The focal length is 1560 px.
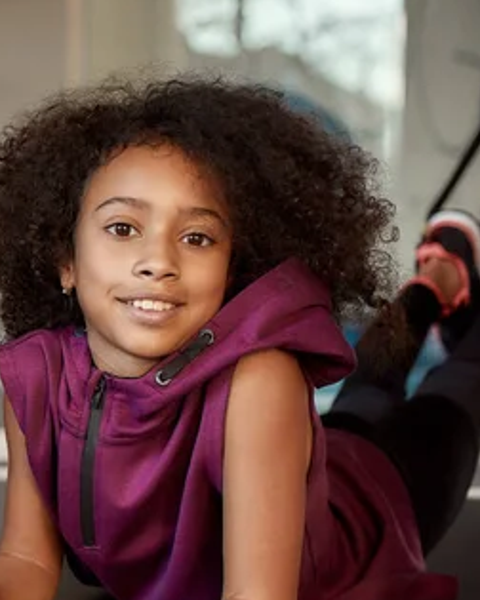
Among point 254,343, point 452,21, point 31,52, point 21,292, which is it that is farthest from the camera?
point 31,52

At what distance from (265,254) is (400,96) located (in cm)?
312

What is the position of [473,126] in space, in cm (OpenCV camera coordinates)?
(66, -49, 445)

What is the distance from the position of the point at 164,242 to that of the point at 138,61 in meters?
3.78

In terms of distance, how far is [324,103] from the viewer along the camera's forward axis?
15.5ft

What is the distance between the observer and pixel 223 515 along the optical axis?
4.69ft

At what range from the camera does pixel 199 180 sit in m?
1.49

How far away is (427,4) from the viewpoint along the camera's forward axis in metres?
4.52

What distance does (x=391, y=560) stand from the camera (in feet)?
5.66

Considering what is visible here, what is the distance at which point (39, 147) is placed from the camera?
1.60 m

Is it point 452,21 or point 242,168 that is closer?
point 242,168

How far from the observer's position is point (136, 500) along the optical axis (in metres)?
1.49

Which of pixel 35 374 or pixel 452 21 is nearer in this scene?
pixel 35 374

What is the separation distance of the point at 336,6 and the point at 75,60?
1068 millimetres

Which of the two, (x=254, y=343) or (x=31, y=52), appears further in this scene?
(x=31, y=52)

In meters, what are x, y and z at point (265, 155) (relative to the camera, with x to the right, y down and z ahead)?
(0.02, -0.14, 1.52)

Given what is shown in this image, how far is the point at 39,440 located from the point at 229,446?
9.2 inches

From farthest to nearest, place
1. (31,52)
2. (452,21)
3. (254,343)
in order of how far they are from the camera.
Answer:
(31,52)
(452,21)
(254,343)

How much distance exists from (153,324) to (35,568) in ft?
1.09

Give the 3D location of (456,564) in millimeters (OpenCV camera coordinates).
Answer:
(289, 354, 2086)

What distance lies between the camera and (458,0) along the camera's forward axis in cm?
447

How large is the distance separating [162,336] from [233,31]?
3584 millimetres

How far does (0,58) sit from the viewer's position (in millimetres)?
5508
